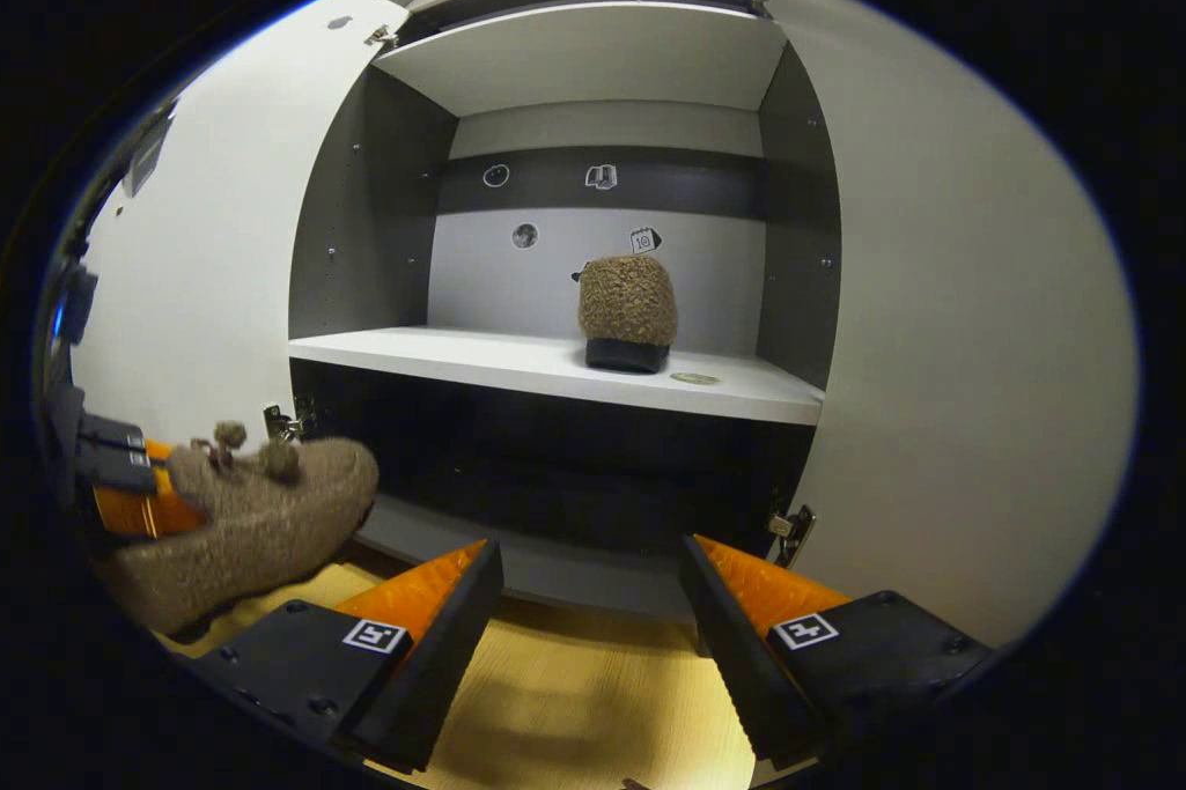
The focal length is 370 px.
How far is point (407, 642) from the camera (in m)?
0.061
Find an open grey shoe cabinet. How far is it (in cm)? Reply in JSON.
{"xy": [388, 212], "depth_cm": 38.9}
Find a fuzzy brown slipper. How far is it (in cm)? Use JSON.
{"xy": [628, 310], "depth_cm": 22.1}
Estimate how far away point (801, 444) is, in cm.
22.0
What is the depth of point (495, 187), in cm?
46.8
